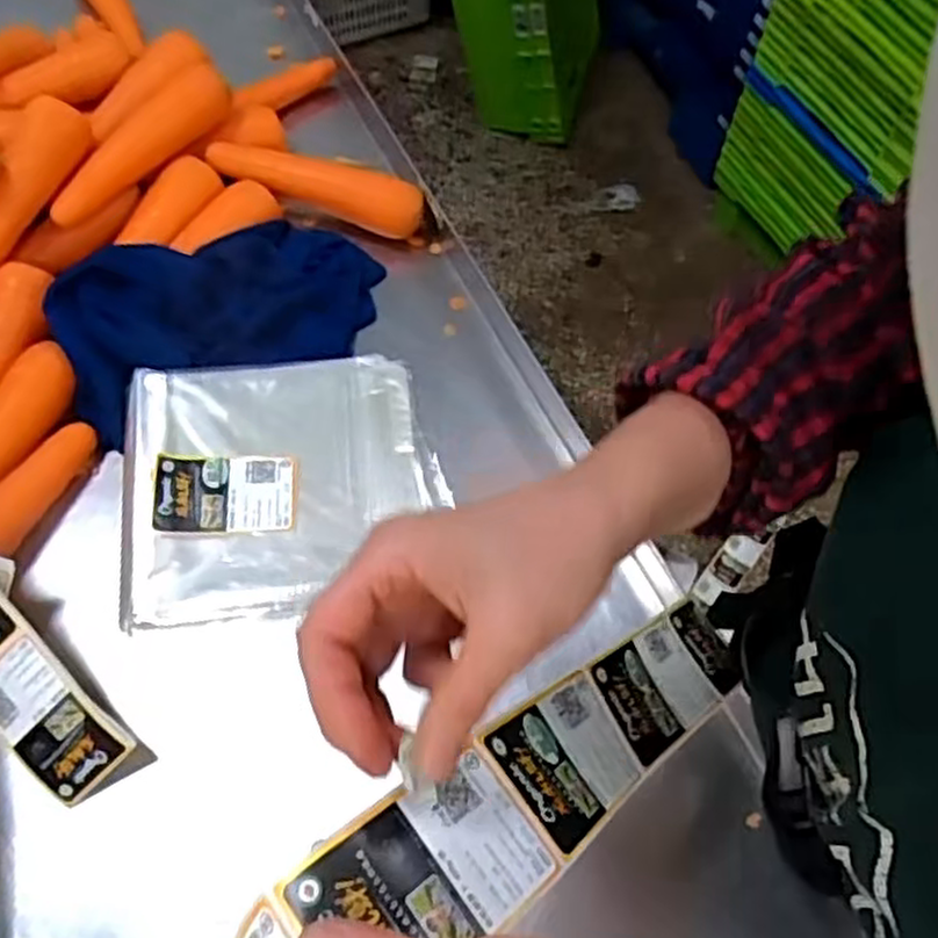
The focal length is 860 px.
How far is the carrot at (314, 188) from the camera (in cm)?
80.1
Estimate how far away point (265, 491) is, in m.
0.632
